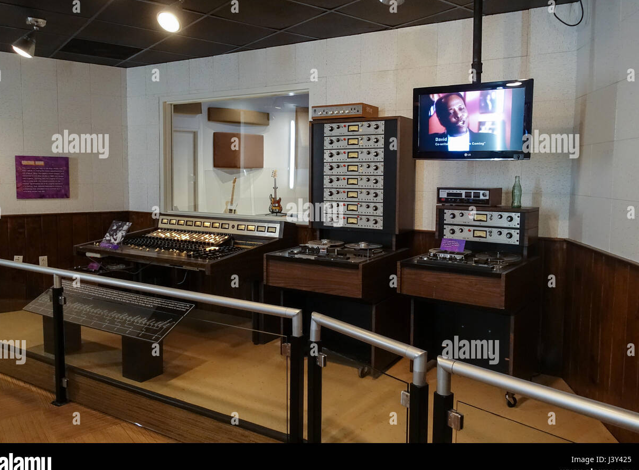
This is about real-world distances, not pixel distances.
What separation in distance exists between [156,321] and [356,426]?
1.37m

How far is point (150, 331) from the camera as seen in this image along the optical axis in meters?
2.96

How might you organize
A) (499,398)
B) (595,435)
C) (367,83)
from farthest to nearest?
(367,83) > (499,398) > (595,435)

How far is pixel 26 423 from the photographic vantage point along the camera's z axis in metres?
3.17

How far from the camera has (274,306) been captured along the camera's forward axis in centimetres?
239

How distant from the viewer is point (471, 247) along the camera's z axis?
400cm

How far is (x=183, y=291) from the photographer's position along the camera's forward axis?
2.75 metres

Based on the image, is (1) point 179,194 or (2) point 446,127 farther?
(1) point 179,194

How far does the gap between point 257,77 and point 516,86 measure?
256cm

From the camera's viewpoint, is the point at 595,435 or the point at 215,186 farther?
the point at 215,186

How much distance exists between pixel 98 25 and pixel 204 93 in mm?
1333

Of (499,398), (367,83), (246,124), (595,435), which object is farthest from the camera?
(246,124)

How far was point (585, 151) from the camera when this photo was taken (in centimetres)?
362

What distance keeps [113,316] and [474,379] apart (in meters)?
2.21

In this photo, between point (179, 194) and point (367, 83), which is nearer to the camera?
point (367, 83)

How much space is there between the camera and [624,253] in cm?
295

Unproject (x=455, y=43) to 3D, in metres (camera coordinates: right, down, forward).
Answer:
(1.03, -1.45, 4.21)

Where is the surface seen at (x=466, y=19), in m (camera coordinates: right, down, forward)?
(1.09, -1.61, 4.16)

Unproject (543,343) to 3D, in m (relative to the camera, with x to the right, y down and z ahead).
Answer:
(1.63, 0.79, 4.05)

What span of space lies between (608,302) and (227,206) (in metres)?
3.63

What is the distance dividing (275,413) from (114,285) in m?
1.24

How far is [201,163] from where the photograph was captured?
5.86 meters
